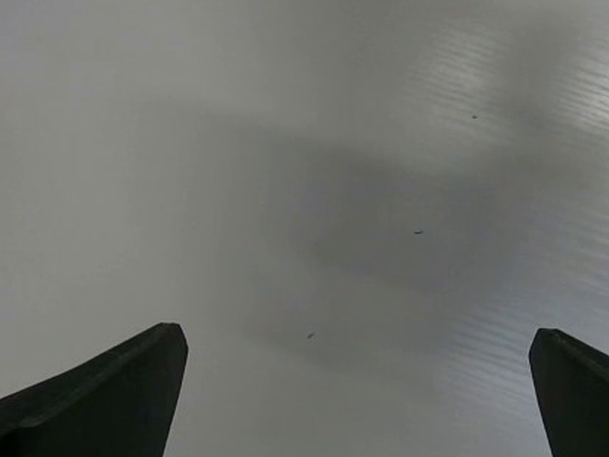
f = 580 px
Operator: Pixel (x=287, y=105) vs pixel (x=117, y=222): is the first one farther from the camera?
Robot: no
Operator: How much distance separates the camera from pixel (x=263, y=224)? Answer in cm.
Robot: 24.8
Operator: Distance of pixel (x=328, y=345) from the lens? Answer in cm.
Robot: 25.1
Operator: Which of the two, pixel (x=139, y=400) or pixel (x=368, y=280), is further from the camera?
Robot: pixel (x=368, y=280)
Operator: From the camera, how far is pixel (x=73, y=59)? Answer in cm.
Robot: 26.1
